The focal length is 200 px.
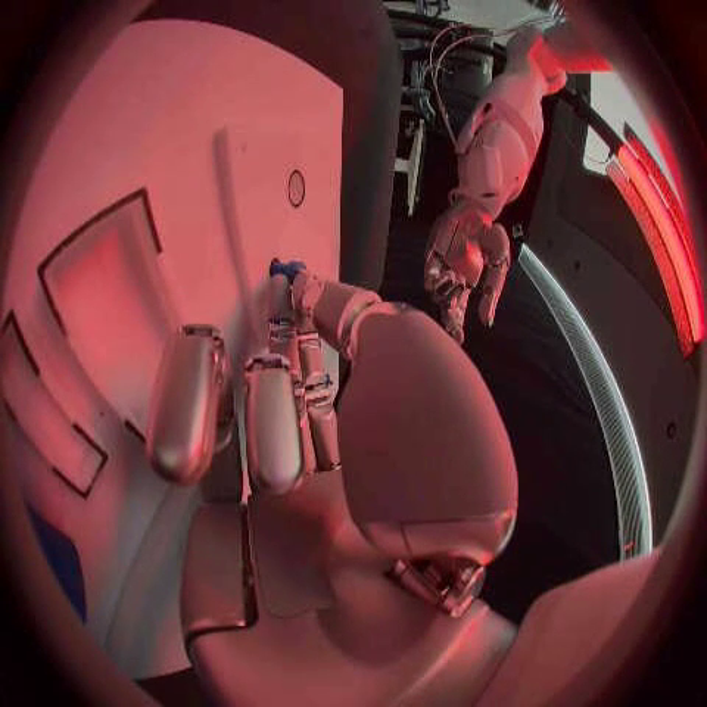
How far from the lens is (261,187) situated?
9.3 cm

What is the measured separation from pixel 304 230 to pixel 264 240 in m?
0.049

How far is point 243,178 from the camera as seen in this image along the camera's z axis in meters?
0.080

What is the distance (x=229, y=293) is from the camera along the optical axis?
0.099 m

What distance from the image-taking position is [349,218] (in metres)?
0.246

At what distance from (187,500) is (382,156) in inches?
19.29

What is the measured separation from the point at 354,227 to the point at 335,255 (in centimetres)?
7.3

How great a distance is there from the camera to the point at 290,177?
0.369 feet

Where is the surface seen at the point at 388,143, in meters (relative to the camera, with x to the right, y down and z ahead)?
(0.090, -0.378, 0.344)

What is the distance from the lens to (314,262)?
18.0 cm

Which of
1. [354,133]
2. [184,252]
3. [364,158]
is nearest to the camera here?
[184,252]

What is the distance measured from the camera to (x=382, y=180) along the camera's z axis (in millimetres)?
360

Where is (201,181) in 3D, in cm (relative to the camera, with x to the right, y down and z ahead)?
(-6.6, -6.2, 6.1)

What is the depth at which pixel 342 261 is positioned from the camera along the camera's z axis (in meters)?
0.256

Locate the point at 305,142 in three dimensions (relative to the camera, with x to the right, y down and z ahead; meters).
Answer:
(-0.032, -0.128, 0.115)

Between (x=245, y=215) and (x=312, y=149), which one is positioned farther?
(x=312, y=149)

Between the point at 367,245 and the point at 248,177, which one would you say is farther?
the point at 367,245

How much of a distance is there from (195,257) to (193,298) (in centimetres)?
1.6

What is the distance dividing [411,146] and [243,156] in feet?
5.295

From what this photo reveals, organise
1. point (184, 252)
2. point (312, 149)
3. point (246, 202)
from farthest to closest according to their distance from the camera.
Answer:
point (312, 149)
point (246, 202)
point (184, 252)

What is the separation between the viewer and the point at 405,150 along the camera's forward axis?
3.742 feet

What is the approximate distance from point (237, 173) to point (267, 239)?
3.9cm

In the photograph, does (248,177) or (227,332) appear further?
(227,332)
